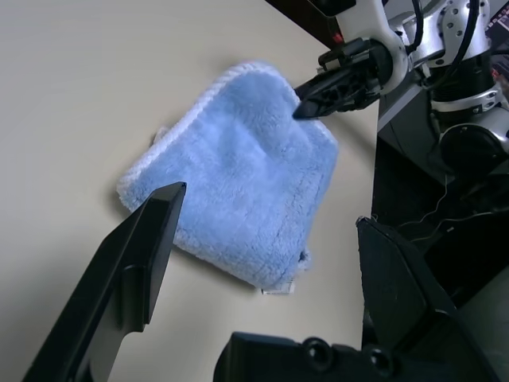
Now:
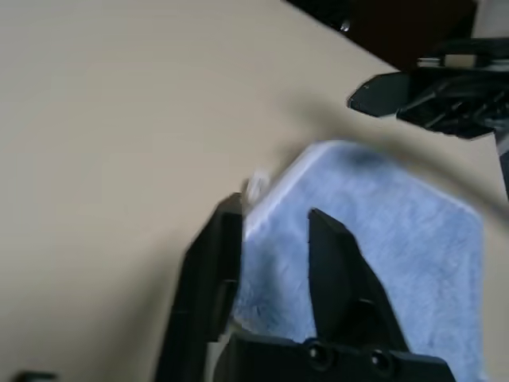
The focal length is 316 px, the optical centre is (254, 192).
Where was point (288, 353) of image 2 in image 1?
on the gripper
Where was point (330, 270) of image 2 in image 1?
on the gripper
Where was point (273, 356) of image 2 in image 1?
on the gripper
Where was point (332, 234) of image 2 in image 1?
on the gripper
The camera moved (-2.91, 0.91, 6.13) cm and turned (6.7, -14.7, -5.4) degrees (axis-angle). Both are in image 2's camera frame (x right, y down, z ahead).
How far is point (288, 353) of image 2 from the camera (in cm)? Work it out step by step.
In image 1: it moves with the camera, so can't triangulate
Depth: about 5.7 cm
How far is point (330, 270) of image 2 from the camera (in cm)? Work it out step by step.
In image 1: it moves with the camera, so can't triangulate
Depth: about 9.8 cm
